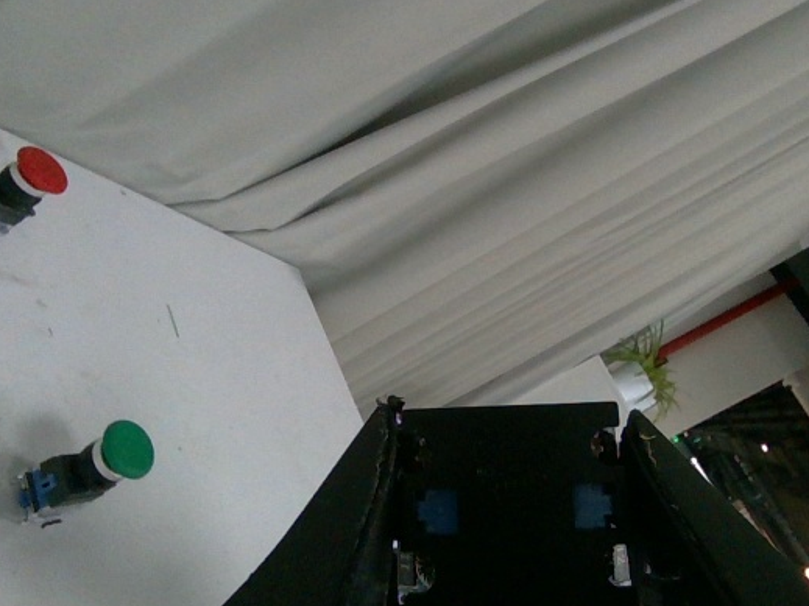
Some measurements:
Suppose the image were accidentally flipped top-to-bottom. On which side of centre would the green button at (127, 447) then be, left or right?
left
In a Cartesian frame with y pointing up over the image, would subtracting the y of the small red-capped button at (41, 170) from the y of the green button at (127, 447) give a negative or positive number?
negative
